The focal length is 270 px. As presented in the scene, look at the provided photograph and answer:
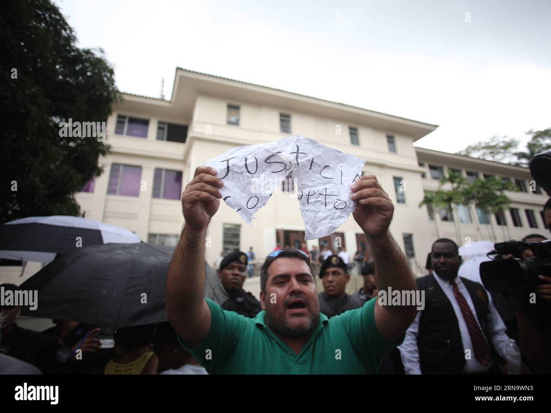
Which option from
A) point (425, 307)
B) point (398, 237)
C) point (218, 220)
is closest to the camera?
point (425, 307)

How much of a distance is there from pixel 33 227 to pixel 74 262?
1754 millimetres

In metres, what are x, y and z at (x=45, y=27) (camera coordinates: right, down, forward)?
(-4.58, -3.57, 5.43)

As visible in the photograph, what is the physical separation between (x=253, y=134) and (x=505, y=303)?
601 inches

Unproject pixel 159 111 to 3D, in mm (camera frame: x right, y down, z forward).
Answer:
(-7430, -6117, 17568)

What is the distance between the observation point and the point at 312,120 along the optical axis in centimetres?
1851

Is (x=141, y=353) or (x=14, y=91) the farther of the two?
(x=14, y=91)

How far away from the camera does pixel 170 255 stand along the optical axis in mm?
3378

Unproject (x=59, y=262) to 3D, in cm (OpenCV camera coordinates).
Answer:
(-229, 60, 290)

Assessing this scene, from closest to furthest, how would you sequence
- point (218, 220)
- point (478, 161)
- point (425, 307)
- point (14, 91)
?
1. point (425, 307)
2. point (14, 91)
3. point (218, 220)
4. point (478, 161)

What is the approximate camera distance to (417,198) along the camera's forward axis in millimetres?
19822

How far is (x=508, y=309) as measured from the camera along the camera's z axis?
9.52 ft

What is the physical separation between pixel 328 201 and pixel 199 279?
83cm

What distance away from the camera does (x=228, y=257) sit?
4.10 m

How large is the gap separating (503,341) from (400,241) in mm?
15679

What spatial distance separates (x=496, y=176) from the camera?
26522 millimetres

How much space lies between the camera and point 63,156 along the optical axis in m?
6.17

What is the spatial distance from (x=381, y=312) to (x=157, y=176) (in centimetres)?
1708

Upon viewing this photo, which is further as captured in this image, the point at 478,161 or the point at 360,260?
the point at 478,161

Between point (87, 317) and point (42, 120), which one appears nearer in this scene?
point (87, 317)

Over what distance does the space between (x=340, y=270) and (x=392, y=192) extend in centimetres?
1646

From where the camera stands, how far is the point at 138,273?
285 centimetres

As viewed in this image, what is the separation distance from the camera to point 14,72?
14.0 ft
